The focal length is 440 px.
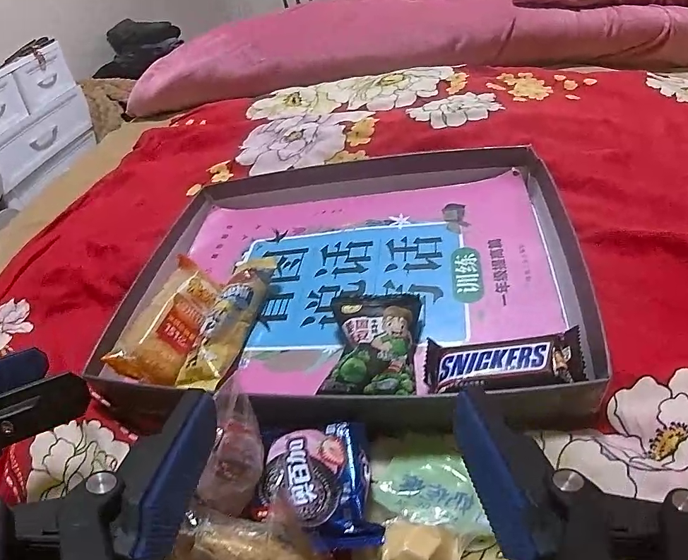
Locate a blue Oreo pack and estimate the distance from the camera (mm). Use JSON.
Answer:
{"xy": [318, 476], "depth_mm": 178}

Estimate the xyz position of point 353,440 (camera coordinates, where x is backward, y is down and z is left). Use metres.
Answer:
(-0.188, 0.073, -0.004)

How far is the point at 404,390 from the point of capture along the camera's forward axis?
0.211m

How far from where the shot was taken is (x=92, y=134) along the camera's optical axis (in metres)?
1.508

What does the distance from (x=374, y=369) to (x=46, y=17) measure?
236.1cm

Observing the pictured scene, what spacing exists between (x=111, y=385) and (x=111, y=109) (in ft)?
5.581

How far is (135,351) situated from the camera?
0.241 metres

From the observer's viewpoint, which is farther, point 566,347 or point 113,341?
point 113,341

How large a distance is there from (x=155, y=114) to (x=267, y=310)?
2.493 ft

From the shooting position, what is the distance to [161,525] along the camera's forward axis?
0.072 m

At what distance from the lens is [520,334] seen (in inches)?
9.08

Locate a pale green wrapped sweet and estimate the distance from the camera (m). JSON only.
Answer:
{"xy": [428, 537], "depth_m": 0.146}

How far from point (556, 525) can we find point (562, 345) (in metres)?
0.157

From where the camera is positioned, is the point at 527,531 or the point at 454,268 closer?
the point at 527,531

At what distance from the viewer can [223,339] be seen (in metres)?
0.257

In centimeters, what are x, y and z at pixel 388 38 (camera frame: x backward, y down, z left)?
(-62.9, -39.4, -7.4)

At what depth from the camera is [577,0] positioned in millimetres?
544

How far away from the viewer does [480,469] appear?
9.4 centimetres

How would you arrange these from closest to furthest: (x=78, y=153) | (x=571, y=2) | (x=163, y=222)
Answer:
1. (x=163, y=222)
2. (x=571, y=2)
3. (x=78, y=153)
